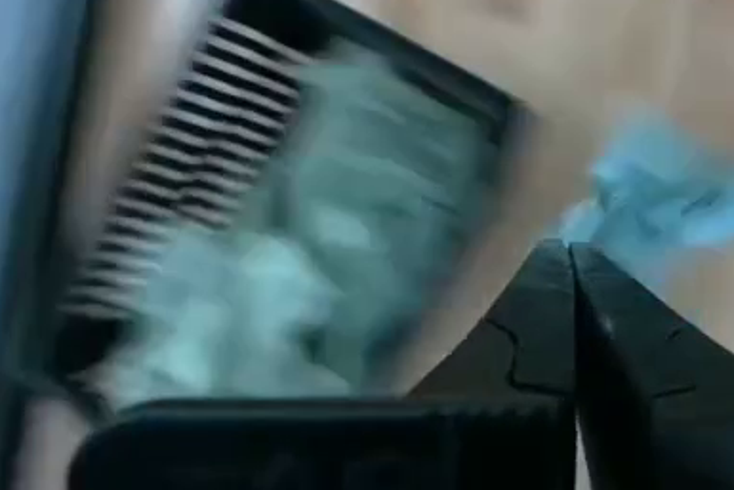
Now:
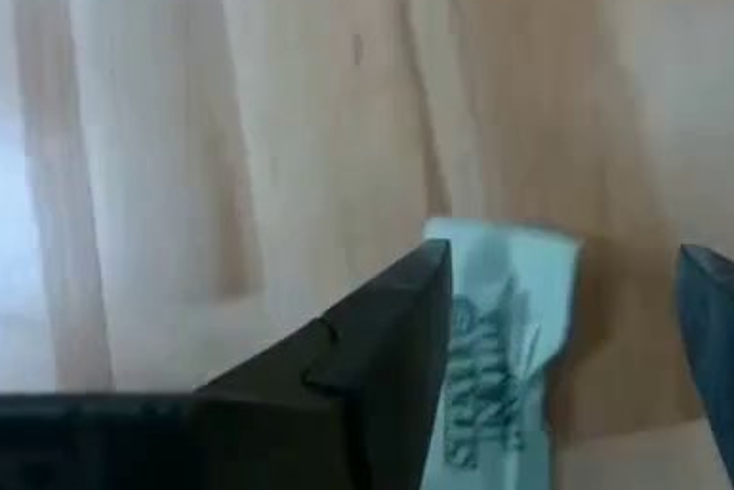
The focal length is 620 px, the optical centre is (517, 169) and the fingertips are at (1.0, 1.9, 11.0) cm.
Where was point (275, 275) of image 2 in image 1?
[544, 17]
